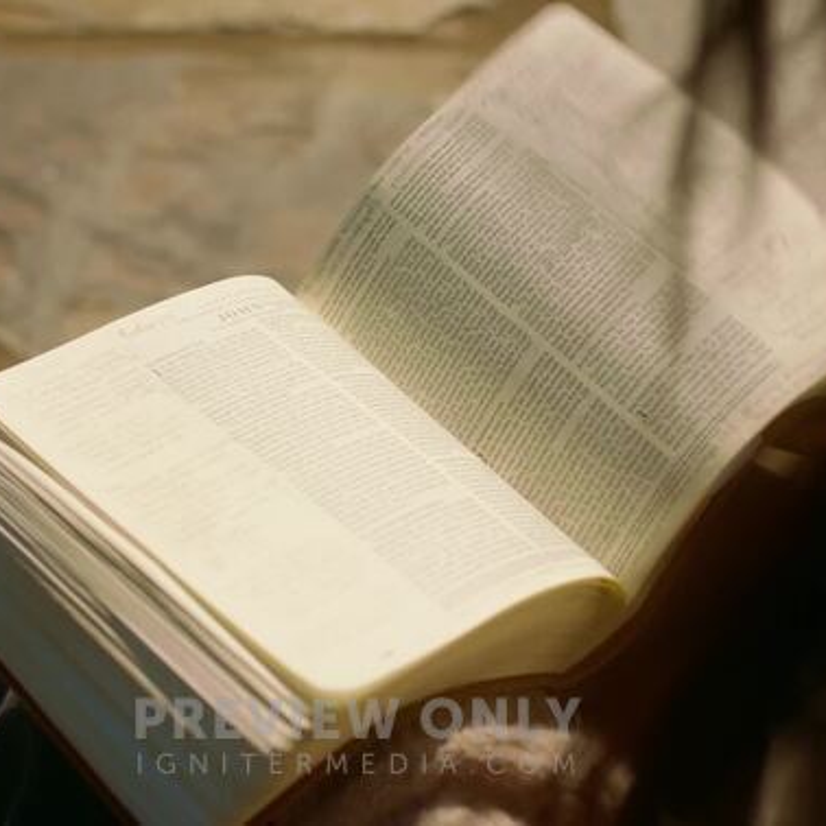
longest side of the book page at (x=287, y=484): 24.0 centimeters.
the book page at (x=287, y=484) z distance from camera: 85.2 centimeters.
